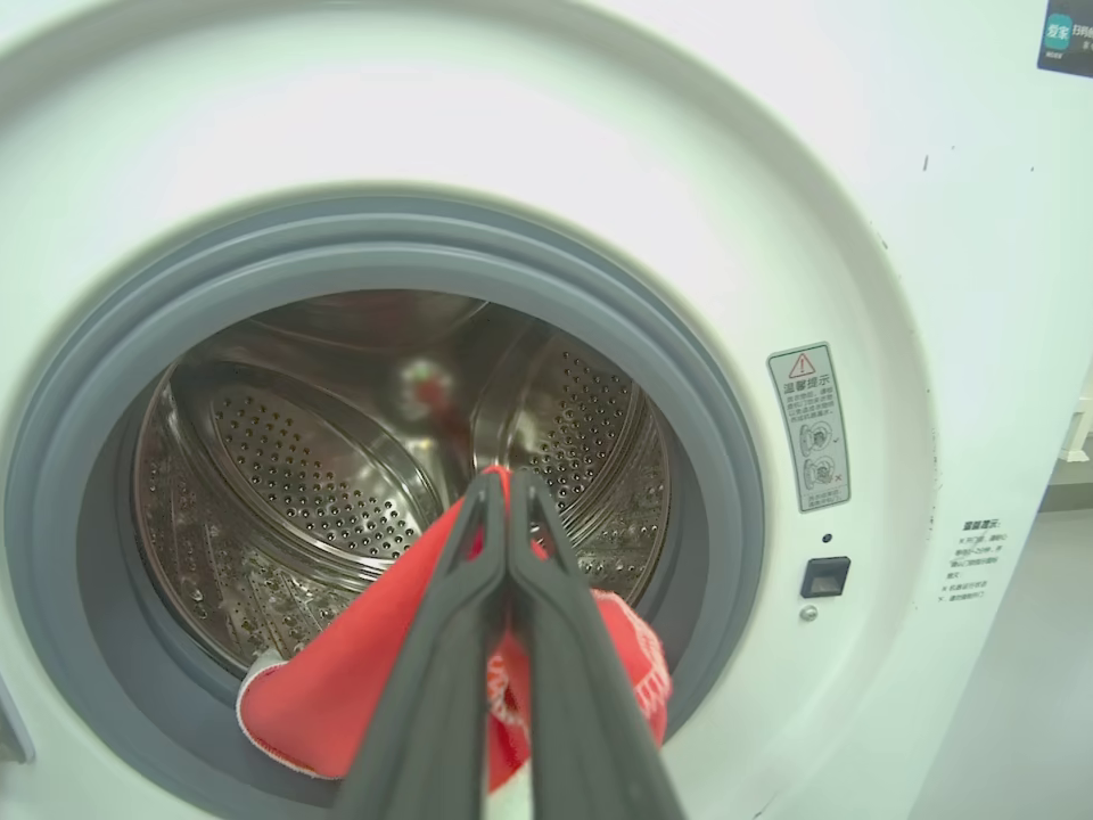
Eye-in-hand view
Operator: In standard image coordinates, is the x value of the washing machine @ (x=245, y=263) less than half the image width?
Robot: yes
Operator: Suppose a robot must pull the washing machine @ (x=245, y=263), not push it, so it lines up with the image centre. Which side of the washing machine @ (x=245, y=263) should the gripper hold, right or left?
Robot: right
